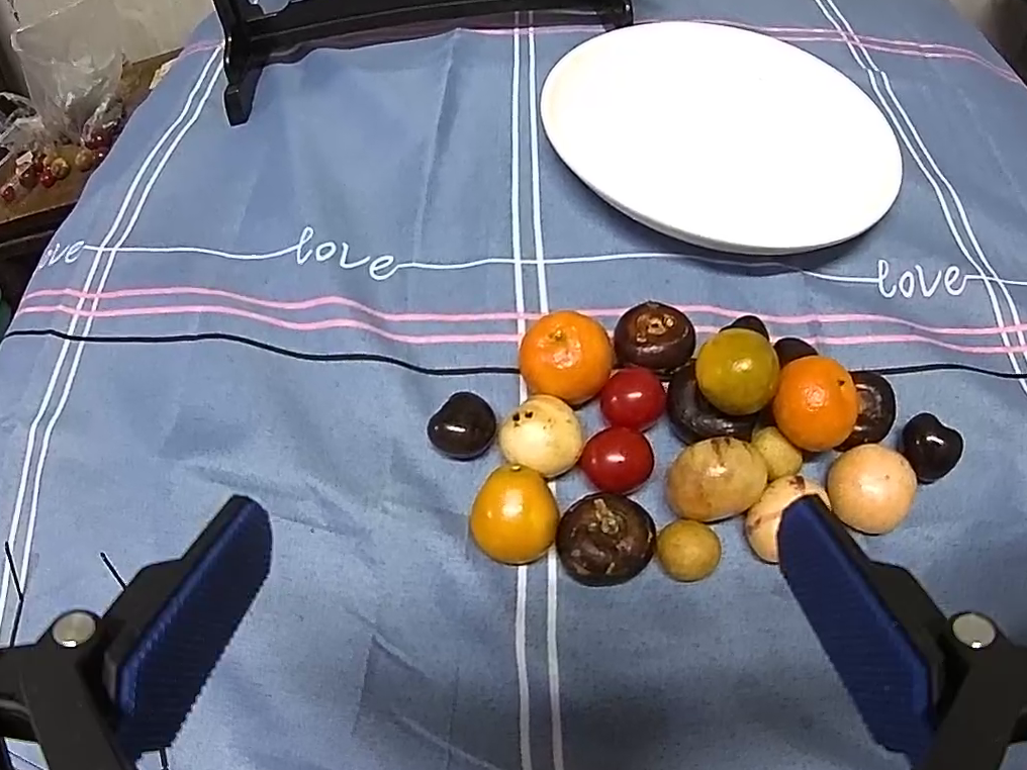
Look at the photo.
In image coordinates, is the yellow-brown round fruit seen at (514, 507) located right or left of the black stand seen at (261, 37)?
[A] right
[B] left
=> [A] right
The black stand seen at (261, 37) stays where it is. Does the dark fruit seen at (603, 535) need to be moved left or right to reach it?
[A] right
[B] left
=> [B] left
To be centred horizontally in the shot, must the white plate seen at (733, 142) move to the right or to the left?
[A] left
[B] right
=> [A] left
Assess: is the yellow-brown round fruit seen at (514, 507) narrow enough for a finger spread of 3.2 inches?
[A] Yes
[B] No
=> [A] Yes
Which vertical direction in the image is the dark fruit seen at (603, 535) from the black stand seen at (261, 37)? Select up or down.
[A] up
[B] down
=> [B] down
